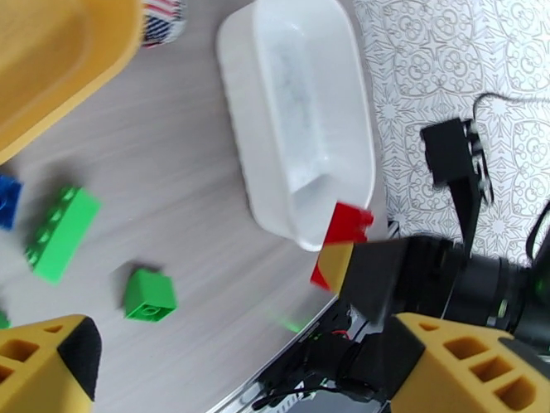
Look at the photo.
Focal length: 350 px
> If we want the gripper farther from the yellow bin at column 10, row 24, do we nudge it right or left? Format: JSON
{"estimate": "right"}
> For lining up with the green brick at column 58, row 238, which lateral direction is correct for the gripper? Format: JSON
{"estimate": "left"}
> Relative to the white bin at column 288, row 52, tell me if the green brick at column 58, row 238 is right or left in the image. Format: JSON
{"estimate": "left"}
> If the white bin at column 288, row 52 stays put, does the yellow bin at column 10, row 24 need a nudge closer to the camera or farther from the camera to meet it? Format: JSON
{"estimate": "farther"}
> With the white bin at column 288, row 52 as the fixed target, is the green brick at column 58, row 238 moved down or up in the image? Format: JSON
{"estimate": "up"}
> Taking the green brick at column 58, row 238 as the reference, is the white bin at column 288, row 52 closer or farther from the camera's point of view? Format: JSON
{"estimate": "farther"}
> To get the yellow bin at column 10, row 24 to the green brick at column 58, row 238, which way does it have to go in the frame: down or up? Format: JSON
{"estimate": "down"}
